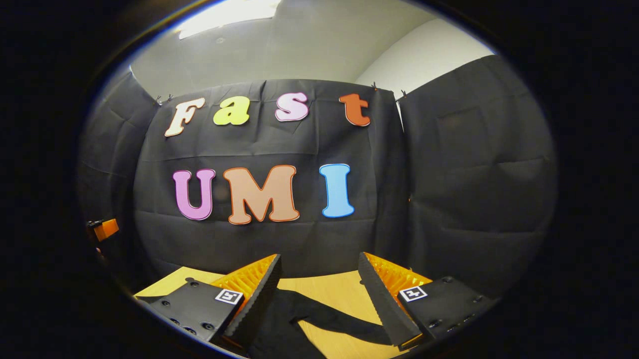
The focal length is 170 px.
Work out how far the spot at pixel (309, 217) is from the camera's viewpoint. A rough figure will do.
Answer: 30 inches
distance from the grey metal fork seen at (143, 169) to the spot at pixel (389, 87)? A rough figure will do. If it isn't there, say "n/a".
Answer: n/a
Need the farther of the table seen at (339, 294) and the spot at pixel (238, 142) from the camera. If it isn't there, say "n/a".
Answer: the spot at pixel (238, 142)
